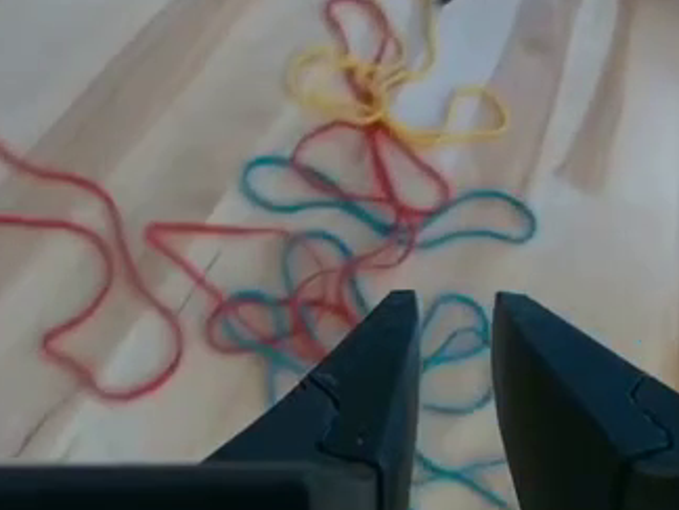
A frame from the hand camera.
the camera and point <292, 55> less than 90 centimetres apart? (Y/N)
Y.

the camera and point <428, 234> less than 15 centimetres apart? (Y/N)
N.

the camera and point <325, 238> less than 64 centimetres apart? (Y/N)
Y.

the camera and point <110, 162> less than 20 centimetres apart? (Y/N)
N.

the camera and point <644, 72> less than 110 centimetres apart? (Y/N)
Y.

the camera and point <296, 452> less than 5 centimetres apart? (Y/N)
N.

